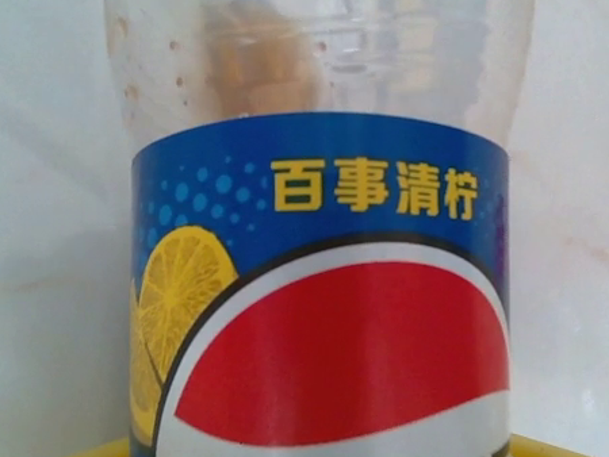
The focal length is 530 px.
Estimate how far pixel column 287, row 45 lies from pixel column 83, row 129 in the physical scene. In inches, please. About 2.2 inches.
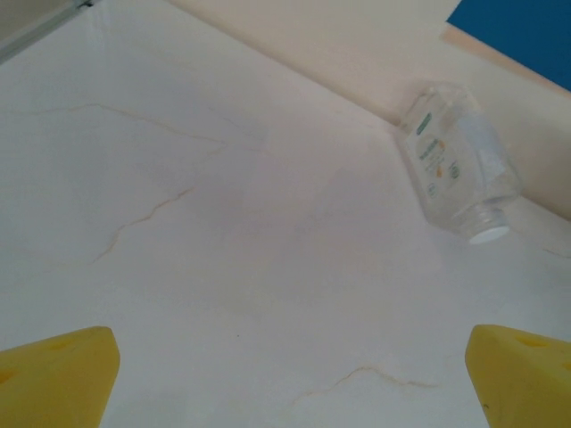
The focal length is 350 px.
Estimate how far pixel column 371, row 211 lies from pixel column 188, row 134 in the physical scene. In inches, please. About 7.8 inches.
